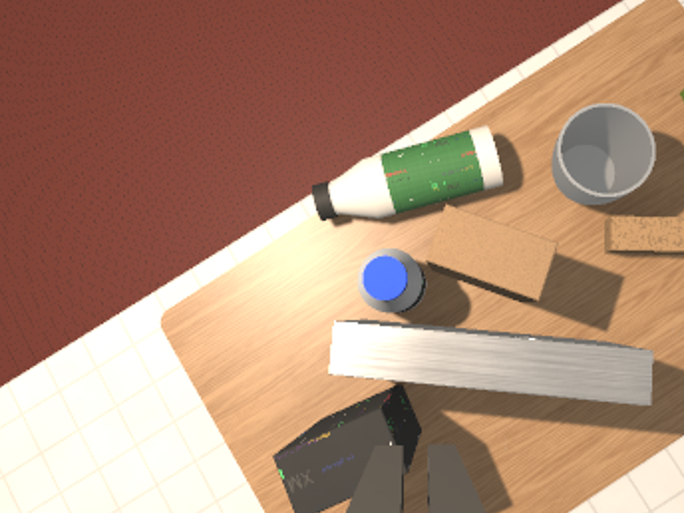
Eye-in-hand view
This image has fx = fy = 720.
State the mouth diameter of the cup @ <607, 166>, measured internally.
Approx. 6 centimeters
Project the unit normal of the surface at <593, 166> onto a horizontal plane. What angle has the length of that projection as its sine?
Approx. 0°
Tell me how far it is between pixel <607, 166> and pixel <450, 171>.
Approx. 14 centimeters
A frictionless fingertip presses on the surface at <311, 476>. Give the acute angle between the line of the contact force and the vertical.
Approx. 0°
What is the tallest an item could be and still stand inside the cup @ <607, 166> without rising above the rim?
Approx. 8 centimeters
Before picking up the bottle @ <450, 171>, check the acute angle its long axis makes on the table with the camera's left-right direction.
Approx. 14°
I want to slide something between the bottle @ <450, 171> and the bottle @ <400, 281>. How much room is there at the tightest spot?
Approx. 3 centimeters
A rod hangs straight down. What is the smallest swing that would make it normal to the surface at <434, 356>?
Approx. 0°
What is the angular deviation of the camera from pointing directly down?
Approx. 10°
